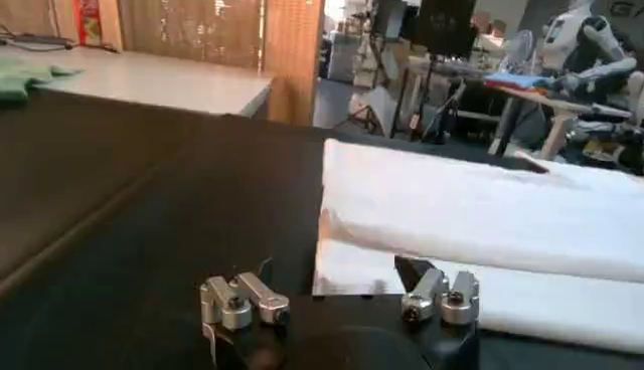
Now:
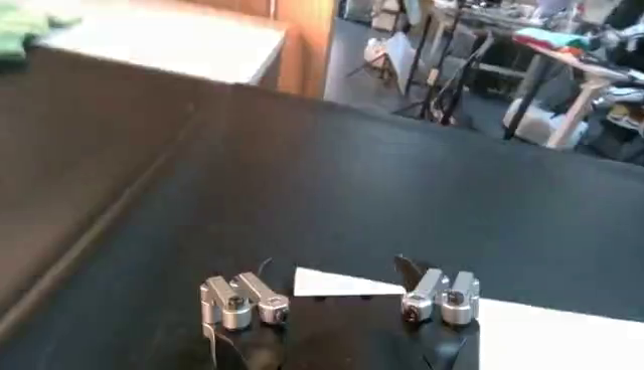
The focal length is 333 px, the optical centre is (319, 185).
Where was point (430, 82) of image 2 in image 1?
[412, 127]
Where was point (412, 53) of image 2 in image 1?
[393, 105]
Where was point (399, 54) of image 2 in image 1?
[381, 105]
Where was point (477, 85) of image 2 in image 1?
[457, 131]
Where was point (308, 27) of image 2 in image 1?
[293, 78]
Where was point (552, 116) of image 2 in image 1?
[530, 151]
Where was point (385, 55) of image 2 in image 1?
[368, 107]
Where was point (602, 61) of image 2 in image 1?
[567, 98]
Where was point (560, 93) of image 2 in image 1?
[535, 132]
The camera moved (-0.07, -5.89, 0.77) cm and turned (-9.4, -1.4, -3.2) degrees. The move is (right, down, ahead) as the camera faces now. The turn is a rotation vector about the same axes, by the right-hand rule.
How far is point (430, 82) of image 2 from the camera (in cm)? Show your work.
In image 1: (412, 127)
Lens distortion: small
With the camera's turn undone = (412, 127) rotated by (9.4, 1.4, 3.2) degrees = (430, 74)
Parallax in y = 74 − 82 = -8 px, too small to triangulate
Estimated depth ≈ 241.9 cm
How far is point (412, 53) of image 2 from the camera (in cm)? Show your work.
In image 1: (393, 105)
Lens distortion: small
With the camera's turn undone = (393, 105) rotated by (9.4, 1.4, 3.2) degrees = (412, 48)
Parallax in y = 48 − 53 = -5 px, too small to triangulate
Estimated depth ≈ 342.6 cm
